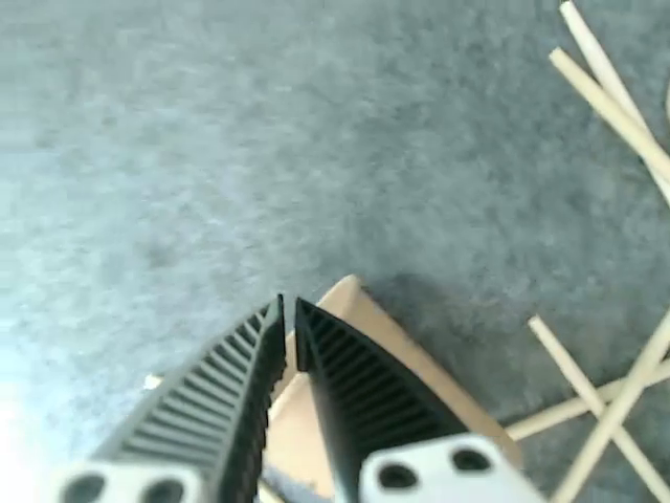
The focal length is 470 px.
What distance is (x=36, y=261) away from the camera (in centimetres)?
20.6

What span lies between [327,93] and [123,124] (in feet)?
0.265

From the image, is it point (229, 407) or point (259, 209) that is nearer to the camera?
point (229, 407)

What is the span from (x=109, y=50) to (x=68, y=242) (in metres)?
0.080

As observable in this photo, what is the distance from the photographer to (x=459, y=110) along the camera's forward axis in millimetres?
168

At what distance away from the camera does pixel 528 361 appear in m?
0.180

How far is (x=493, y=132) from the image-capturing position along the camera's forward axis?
0.548 feet

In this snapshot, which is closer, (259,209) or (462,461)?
(462,461)

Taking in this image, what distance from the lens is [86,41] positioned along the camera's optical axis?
7.03 inches

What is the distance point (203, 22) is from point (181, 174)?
55 mm

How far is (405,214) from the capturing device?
173 millimetres

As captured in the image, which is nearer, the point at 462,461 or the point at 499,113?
the point at 462,461

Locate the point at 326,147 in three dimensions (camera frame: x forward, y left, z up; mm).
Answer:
(171, 0, 37)

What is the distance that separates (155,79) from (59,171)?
0.057m

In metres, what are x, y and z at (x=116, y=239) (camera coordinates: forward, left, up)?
(0.199, 0.087, 0.004)

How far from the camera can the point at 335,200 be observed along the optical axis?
17.5 cm

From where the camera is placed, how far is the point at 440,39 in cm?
16.5
